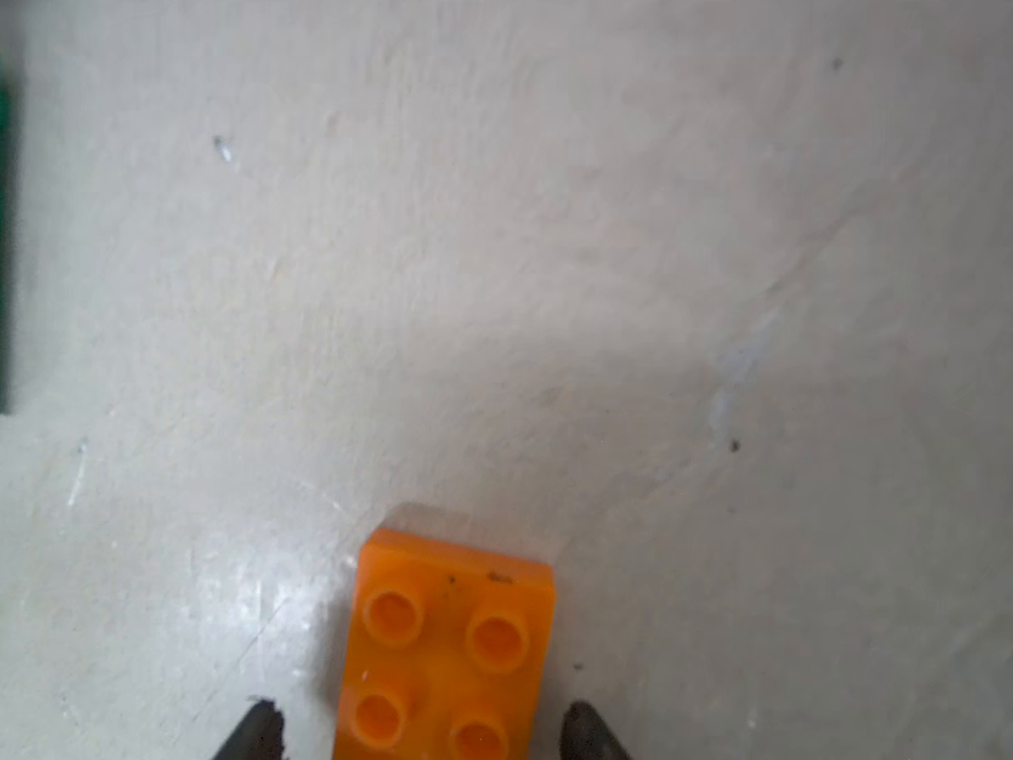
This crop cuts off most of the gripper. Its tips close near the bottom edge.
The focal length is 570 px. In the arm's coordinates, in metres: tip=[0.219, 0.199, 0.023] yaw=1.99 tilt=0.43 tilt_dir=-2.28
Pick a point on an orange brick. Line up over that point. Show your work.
Orange brick: at (451, 609)
Where the gripper would land: (416, 750)
Offset right in the image ≈ 0.006 m
Offset up in the image ≈ 0.023 m
Image right, in the arm's axes = (cos(yaw), sin(yaw)) = (cos(1.99), sin(1.99)) = (-0.407, 0.913)
Image up, in the arm's axes = (-sin(yaw), cos(yaw)) = (-0.913, -0.407)
Move = offset right · image right + offset up · image up = 0.006 · (-0.407, 0.913) + 0.023 · (-0.913, -0.407) = (-0.023, -0.004) m
Target = tip + move = (0.219, 0.199) + (-0.023, -0.004) = (0.196, 0.195) m
Length of the move = √((-0.023)² + (-0.004)²) = 0.023 m
Lined up to begin with (within 0.02 m)? 0.023 ≥ 0.02, so no
